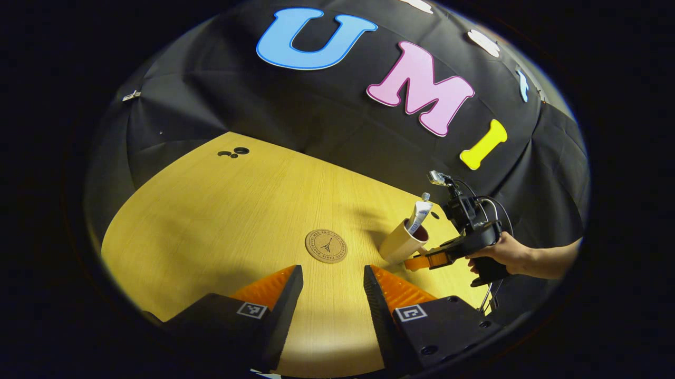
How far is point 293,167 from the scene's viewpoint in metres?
0.53

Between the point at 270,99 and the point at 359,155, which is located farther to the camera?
the point at 359,155

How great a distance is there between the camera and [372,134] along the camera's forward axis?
0.56 metres

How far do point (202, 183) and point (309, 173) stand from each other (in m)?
0.33

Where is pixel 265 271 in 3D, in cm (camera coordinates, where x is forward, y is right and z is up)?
(22.5, -11.5, -13.7)

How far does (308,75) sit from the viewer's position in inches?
15.11

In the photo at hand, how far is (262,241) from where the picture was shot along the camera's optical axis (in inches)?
10.60

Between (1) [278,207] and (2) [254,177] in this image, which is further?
(2) [254,177]

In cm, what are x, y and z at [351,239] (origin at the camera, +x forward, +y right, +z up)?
(37.1, 3.0, -11.4)

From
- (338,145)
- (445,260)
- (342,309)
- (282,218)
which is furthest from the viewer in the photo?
(338,145)

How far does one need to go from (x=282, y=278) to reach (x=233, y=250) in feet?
0.57

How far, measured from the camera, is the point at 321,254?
0.985 feet

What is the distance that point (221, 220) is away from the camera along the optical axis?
25.7 cm

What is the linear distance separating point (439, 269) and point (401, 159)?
0.48 meters

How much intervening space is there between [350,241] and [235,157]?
0.42 metres

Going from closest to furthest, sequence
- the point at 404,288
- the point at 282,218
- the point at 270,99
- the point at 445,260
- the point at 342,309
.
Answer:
the point at 404,288 → the point at 342,309 → the point at 445,260 → the point at 282,218 → the point at 270,99

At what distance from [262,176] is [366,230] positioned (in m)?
0.32

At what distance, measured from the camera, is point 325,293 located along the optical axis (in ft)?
0.77

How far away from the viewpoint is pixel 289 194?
1.344ft

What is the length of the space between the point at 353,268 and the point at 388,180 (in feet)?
1.73

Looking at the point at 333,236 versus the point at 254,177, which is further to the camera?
the point at 254,177

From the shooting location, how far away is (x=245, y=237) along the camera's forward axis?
0.850ft

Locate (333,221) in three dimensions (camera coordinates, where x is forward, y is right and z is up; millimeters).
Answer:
(396, -12, -73)
